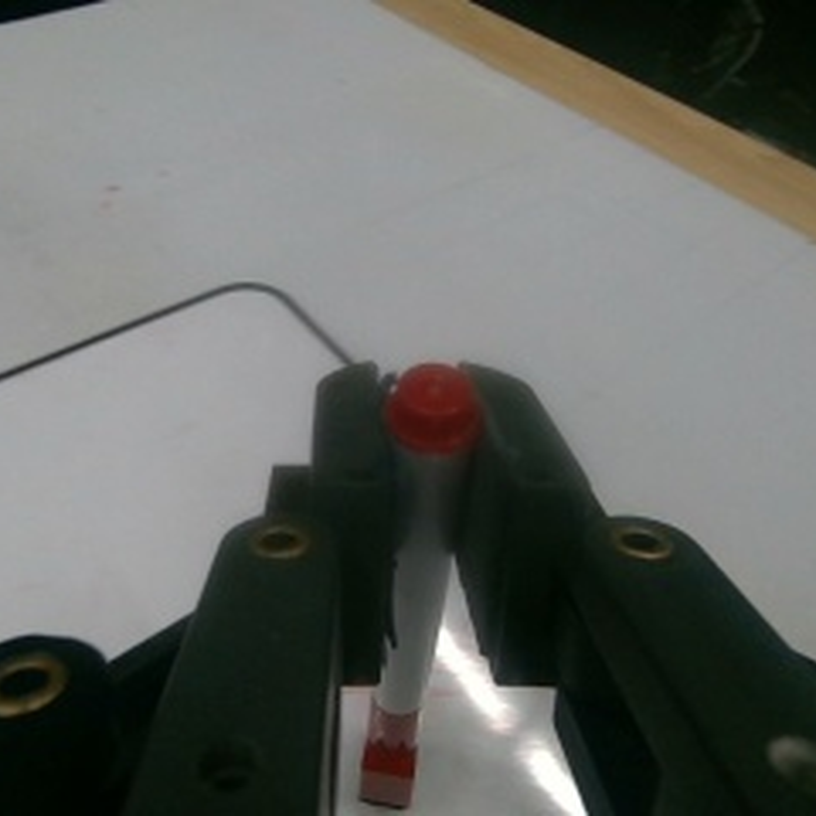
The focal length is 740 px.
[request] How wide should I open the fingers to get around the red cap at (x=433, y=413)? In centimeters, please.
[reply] My estimate is 1.1 centimeters.
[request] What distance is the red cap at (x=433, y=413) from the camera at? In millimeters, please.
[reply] That's 87 millimeters.
